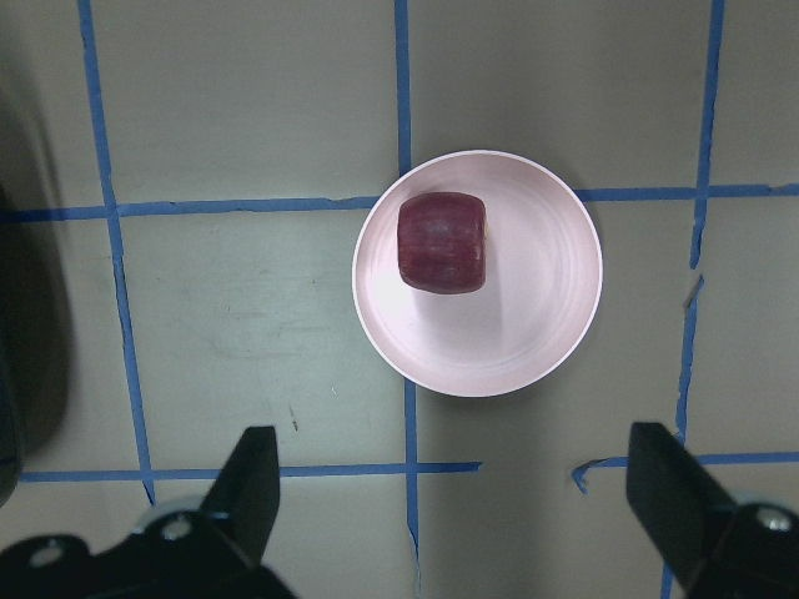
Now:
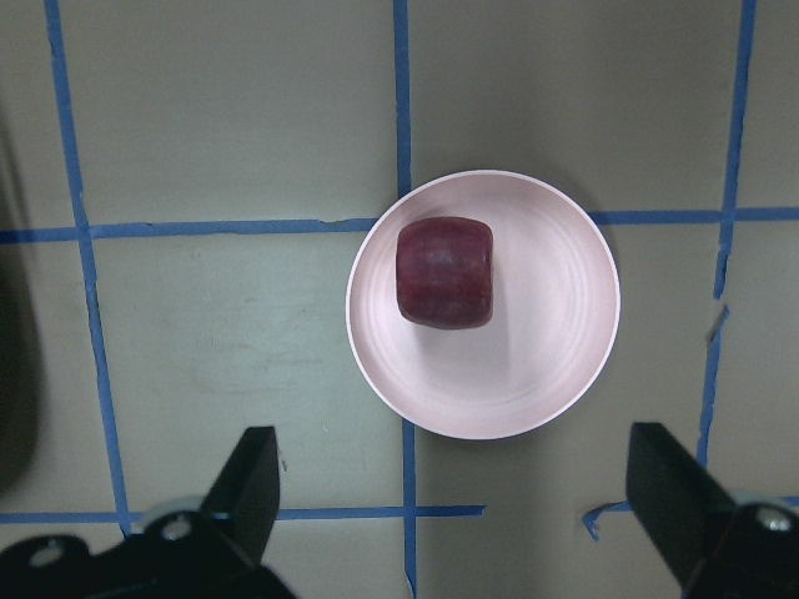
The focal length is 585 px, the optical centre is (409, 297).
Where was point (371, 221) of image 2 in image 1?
[375, 198]
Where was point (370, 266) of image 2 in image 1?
[374, 239]
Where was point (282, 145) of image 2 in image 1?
[293, 129]
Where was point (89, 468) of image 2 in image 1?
[116, 429]
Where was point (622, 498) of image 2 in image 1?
[607, 456]
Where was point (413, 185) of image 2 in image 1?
[413, 164]
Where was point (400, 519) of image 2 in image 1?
[402, 476]
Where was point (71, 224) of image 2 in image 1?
[101, 203]
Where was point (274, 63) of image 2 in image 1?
[285, 53]
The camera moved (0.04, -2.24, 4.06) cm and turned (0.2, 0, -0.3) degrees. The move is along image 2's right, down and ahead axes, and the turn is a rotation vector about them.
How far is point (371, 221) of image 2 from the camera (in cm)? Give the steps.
Same point in image 1: (375, 198)
Lens distortion: small
Without the rotation = (375, 198) rotated by (-0.2, 0, 0.3) degrees = (376, 200)
Shift in y = 200 − 221 = -21 px
Pixels from centre = 200 − 297 = -97 px
Depth = (focal length × move down − pixels from centre × move ahead) / shift = (585 × (-2.24) − (-97) × 4.06) / (-21) = (-1310.4 − (-393.82)) / (-21) = -916.58 / (-21) = 43.6 cm
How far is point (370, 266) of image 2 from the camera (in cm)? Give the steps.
Same point in image 1: (374, 239)
Lens distortion: small
Without the rotation = (374, 239) rotated by (-0.2, 0, 0.3) degrees = (374, 241)
Shift in y = 241 − 266 = -25 px
Pixels from centre = 241 − 297 = -56 px
Depth = (focal length × move down − pixels from centre × move ahead) / shift = (585 × (-2.24) − (-56) × 4.06) / (-25) = (-1310.4 − (-227.36)) / (-25) = -1083.04 / (-25) = 43.3 cm
